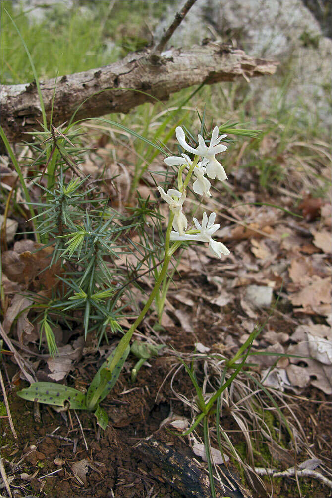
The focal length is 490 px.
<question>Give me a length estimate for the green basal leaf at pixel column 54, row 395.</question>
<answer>That's around 66 mm.</answer>
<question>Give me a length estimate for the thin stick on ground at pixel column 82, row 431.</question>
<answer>That's around 41 mm.</answer>
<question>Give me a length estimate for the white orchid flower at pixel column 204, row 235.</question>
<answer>That's around 47 mm.</answer>
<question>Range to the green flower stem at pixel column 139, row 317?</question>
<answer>I'd say 412 mm.</answer>
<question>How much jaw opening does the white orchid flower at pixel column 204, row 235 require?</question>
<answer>Just about 24 mm.</answer>
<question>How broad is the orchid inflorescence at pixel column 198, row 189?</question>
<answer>Around 51 mm, I'd say.</answer>
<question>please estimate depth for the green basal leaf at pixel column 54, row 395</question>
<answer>Roughly 467 mm from the viewpoint.</answer>
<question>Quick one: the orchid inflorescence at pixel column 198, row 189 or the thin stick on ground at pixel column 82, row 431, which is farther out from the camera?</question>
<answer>I'd go with the thin stick on ground.</answer>
